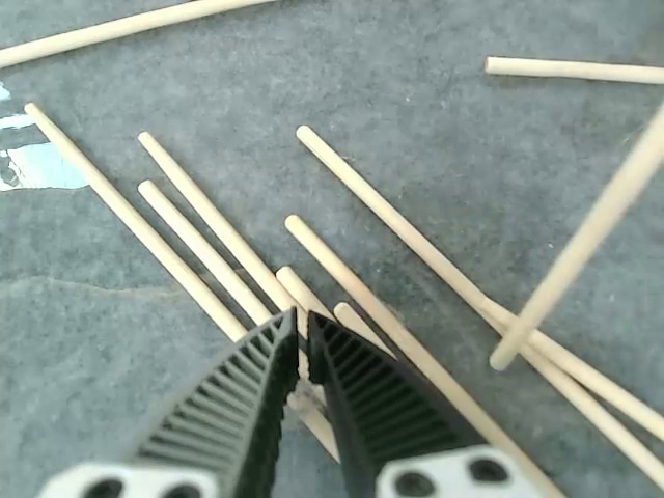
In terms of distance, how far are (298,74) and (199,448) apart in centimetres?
13.5

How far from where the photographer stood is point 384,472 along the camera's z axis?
6.6cm

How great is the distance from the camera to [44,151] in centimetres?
16.4

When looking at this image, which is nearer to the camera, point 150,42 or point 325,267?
point 325,267

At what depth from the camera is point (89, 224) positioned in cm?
15.7

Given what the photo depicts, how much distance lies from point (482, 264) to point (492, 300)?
12mm

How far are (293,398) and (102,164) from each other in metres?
0.103

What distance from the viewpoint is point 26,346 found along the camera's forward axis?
5.79 inches

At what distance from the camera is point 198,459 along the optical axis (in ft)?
0.242

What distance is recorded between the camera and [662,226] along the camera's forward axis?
15.4 cm

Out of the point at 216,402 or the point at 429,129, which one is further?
the point at 429,129

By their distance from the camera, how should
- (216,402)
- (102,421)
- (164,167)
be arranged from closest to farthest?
(216,402) → (102,421) → (164,167)

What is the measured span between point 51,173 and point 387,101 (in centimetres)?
12.0

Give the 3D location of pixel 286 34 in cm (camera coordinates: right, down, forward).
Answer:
(-1.7, -8.0, 17.5)

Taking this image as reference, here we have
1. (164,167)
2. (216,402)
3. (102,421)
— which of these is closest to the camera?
(216,402)

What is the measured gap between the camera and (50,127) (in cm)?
16.4

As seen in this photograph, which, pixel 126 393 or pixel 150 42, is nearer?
pixel 126 393

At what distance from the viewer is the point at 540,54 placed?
0.561ft

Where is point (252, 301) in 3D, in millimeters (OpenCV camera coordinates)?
(-25, 16, 147)

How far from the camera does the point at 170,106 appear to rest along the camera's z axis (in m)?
0.168

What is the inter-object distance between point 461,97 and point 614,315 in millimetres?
89

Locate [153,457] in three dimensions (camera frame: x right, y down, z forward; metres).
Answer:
(-0.028, 0.033, 0.075)

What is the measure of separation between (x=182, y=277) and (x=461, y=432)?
102 millimetres
